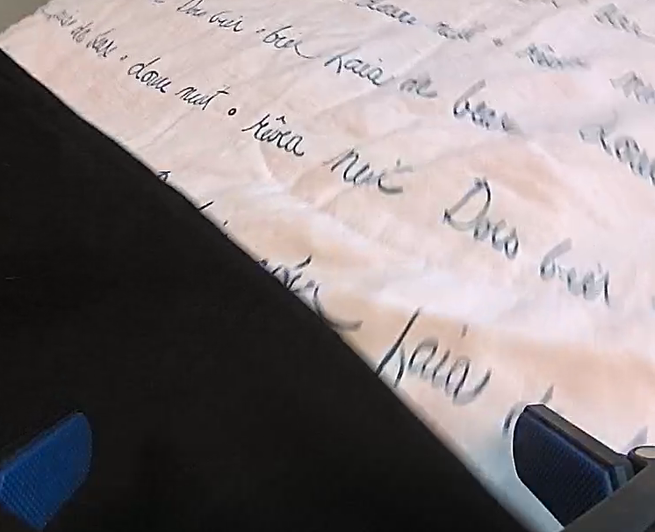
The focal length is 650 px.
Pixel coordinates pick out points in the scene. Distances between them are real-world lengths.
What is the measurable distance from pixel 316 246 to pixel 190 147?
105mm

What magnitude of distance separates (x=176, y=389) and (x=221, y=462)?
23 mm

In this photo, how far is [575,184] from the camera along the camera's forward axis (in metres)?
0.250

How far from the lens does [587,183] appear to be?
0.818 feet

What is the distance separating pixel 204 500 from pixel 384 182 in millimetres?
159

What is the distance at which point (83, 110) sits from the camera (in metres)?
0.373

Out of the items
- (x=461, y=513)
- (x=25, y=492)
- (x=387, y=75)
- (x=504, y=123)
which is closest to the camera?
(x=25, y=492)

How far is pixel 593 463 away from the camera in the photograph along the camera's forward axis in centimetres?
9.7

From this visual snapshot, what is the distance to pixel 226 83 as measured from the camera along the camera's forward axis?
35.6 cm

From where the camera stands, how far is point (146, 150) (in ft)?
1.077

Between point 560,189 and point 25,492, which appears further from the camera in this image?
point 560,189

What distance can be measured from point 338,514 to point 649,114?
0.226 meters

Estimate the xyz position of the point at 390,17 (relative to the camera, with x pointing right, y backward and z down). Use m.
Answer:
(0.039, -0.381, -0.152)

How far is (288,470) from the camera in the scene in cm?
16.3

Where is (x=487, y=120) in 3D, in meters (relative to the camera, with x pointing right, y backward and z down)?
(0.073, -0.290, -0.066)

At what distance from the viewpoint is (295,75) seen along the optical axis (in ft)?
1.143

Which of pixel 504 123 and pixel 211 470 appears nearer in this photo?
pixel 211 470

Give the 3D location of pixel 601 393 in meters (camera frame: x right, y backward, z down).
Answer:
(0.085, -0.187, 0.039)

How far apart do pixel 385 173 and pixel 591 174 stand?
0.087 m

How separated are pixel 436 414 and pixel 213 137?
19.2cm

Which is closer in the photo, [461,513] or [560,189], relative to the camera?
[461,513]

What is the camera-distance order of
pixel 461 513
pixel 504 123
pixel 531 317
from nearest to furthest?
pixel 461 513 < pixel 531 317 < pixel 504 123

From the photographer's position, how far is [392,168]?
0.278 m
